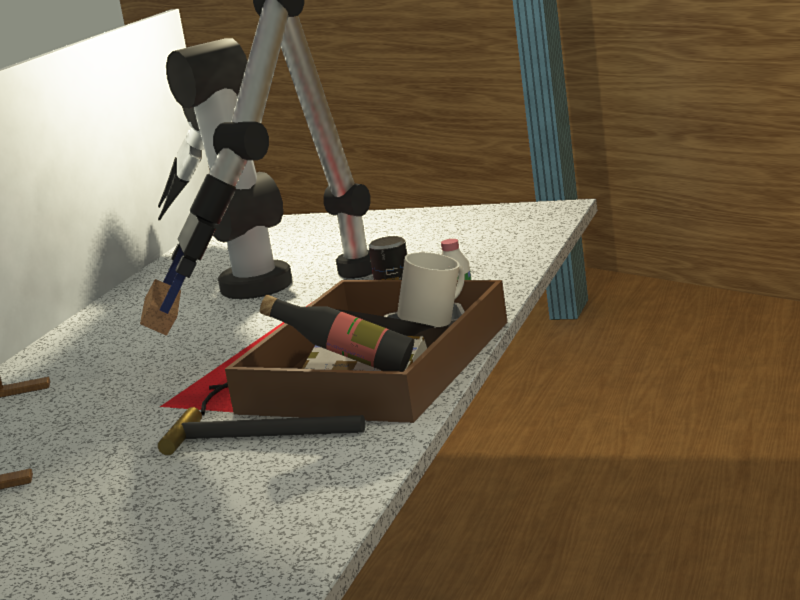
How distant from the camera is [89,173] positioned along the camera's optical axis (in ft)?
9.140

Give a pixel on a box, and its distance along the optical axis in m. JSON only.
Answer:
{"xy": [154, 305], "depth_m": 2.232}

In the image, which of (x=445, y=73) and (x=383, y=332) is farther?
(x=445, y=73)

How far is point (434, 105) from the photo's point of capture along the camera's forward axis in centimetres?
545.9

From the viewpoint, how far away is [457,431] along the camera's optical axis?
390.8cm

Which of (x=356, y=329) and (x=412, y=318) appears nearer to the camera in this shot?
(x=356, y=329)

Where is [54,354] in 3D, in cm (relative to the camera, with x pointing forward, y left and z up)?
(250.8, 62.1, -9.8)

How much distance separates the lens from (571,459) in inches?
143.17

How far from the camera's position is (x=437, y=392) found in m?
2.063

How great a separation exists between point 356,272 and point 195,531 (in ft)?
3.254

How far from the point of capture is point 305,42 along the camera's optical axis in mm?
2503

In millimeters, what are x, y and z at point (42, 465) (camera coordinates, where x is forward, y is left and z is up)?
(2035, 521, -241)

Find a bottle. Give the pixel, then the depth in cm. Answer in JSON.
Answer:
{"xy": [344, 334], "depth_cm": 203.0}

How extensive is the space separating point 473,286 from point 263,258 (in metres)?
0.521

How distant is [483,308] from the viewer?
2228 millimetres

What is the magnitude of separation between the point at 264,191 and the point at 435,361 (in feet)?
2.376

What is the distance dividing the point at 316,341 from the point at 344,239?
0.655m

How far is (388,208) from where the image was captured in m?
5.871

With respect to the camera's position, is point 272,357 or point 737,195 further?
point 737,195
